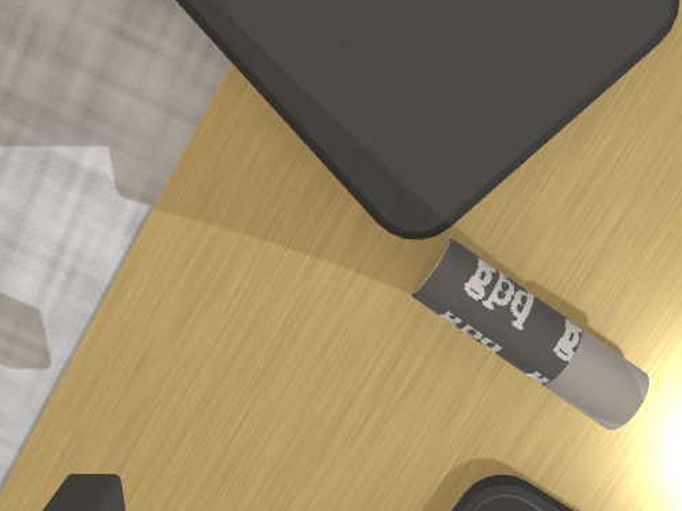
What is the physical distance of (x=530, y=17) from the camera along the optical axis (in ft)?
0.46

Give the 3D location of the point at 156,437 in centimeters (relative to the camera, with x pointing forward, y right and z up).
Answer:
(17.0, -4.0, -4.0)

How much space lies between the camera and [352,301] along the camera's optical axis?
162 mm

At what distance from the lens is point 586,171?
0.502 feet

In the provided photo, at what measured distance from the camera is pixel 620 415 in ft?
0.48

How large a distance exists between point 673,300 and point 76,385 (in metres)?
0.13

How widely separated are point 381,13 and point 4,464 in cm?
12.6

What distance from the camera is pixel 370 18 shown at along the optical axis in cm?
14.4

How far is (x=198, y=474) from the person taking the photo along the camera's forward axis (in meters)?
0.17

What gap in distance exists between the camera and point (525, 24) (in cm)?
14.2

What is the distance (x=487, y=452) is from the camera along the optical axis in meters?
0.16

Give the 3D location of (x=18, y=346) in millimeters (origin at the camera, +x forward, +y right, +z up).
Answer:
(171, -68, -20)
